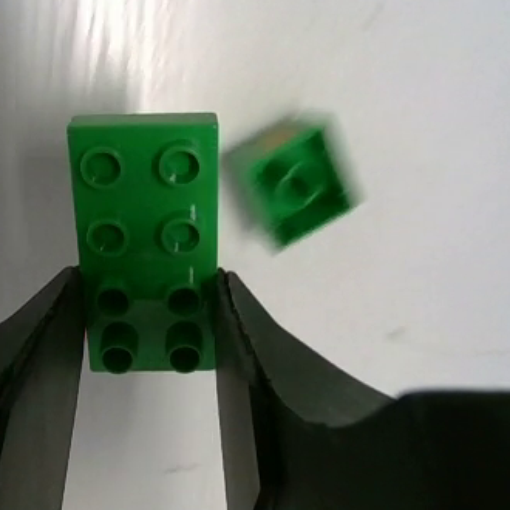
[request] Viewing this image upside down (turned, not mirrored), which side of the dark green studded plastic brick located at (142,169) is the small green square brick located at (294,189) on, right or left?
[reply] Left
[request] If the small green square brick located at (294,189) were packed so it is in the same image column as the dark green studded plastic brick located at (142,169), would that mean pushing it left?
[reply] Yes
